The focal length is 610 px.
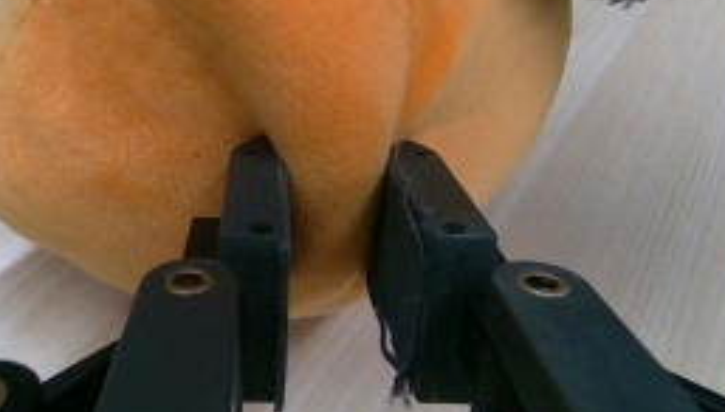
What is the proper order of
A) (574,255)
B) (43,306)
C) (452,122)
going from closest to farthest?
(452,122) → (43,306) → (574,255)

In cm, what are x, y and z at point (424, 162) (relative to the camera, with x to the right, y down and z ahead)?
(0.9, -0.7, 9.5)

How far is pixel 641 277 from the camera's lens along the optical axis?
199 mm

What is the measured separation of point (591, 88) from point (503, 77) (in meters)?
0.156

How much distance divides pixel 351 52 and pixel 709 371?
0.154 m

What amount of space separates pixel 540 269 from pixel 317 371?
9.0 cm

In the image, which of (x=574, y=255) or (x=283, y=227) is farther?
(x=574, y=255)

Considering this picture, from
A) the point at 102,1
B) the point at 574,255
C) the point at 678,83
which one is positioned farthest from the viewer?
the point at 678,83

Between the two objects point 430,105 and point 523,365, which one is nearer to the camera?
point 523,365

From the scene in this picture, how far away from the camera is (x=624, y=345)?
2.59 inches

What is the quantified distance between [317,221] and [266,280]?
0.071 ft

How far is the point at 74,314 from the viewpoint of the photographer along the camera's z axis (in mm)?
145

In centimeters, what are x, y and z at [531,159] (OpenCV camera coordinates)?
(5.7, -1.6, 21.8)

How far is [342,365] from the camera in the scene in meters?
0.157

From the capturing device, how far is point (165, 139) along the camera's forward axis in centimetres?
9.3

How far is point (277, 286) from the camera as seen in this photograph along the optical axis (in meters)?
0.076

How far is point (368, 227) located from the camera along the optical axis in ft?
0.319

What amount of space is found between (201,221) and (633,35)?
9.76 inches

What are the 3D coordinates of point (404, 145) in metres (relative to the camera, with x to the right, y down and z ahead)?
(0.006, -0.010, 0.099)

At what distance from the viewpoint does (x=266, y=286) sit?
0.075 metres

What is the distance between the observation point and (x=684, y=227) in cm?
21.6

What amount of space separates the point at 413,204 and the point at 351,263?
2.1 cm

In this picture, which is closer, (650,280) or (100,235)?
(100,235)
